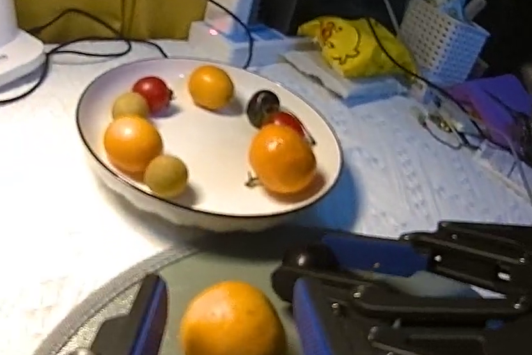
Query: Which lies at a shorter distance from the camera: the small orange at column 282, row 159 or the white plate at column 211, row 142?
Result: small orange
